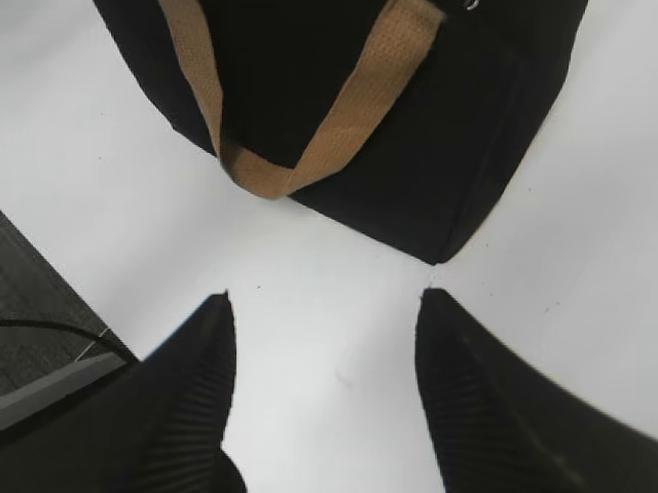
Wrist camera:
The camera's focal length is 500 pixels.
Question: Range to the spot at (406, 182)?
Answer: 0.271 metres

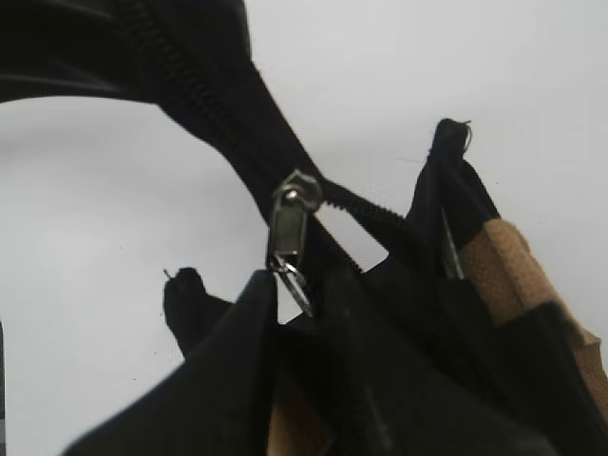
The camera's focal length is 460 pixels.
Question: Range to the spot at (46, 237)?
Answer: 0.360 metres

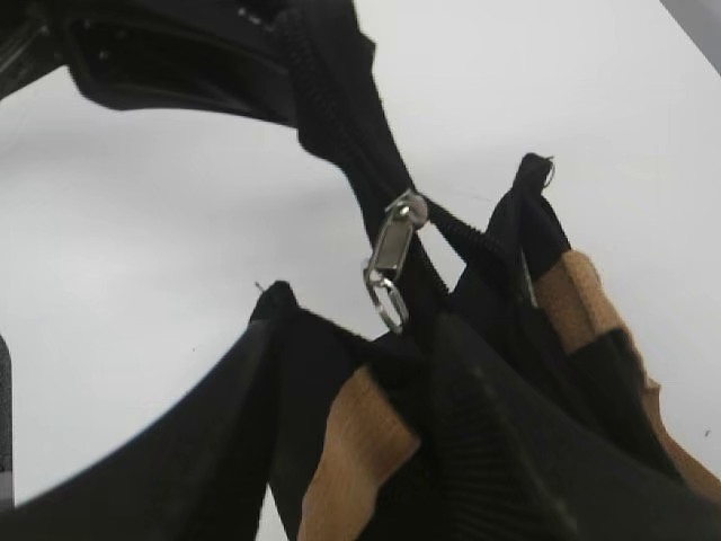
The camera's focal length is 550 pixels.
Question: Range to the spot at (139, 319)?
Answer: 0.358 metres

